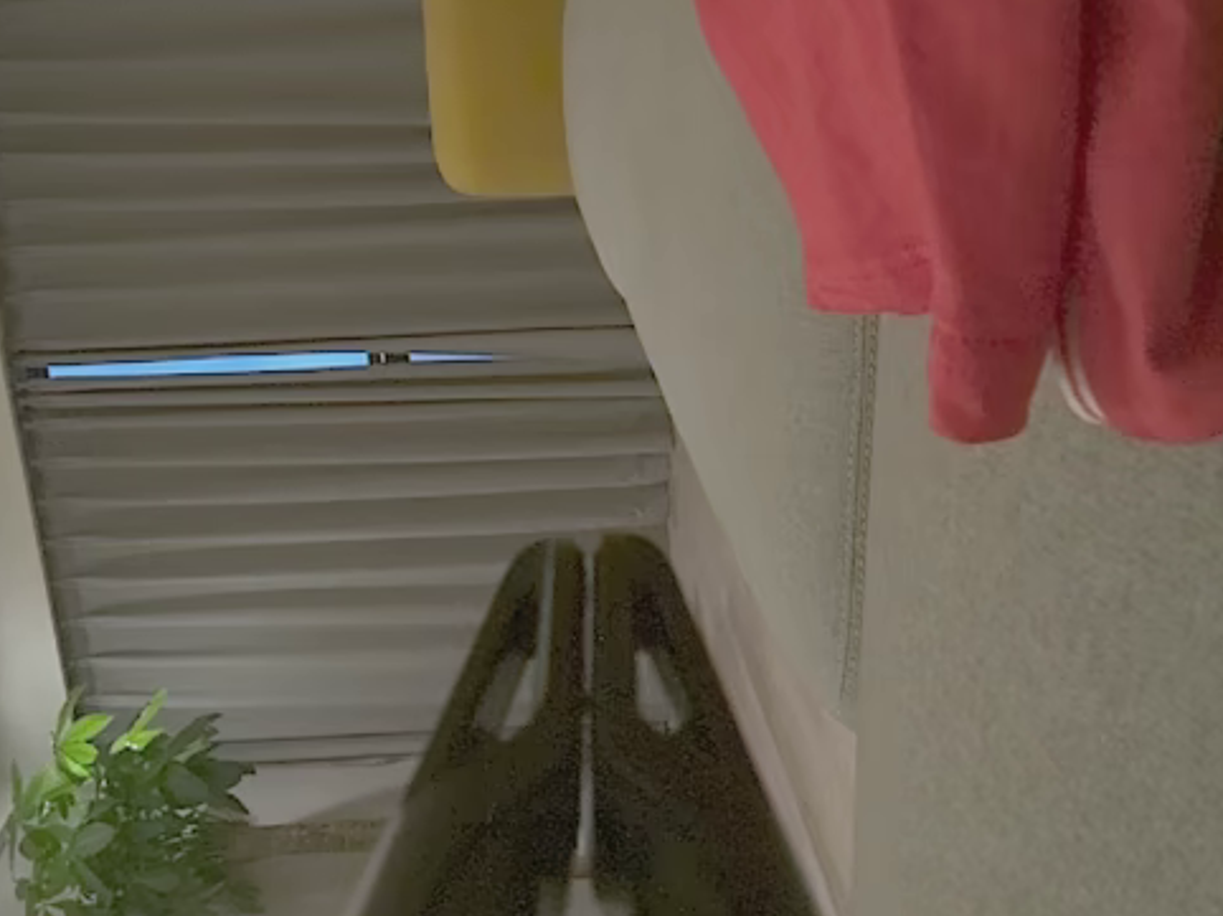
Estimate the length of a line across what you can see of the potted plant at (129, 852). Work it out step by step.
Physical size ≈ 61.1 cm
Endpoints: (11, 861), (236, 844)
Size in the image = sqrt((236 - 11)^2 + (861 - 844)^2) = 226 px
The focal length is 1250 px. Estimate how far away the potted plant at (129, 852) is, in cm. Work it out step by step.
Distance from the camera = focal length * physical size / size in the image = 1250 * 61.1 / 226 = 337.9 cm
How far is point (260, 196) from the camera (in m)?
3.639
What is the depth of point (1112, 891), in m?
0.230
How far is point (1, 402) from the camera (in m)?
3.770
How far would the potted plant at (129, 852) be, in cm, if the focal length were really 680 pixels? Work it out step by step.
Distance from the camera = focal length * physical size / size in the image = 680 * 61.1 / 226 = 183.8 cm
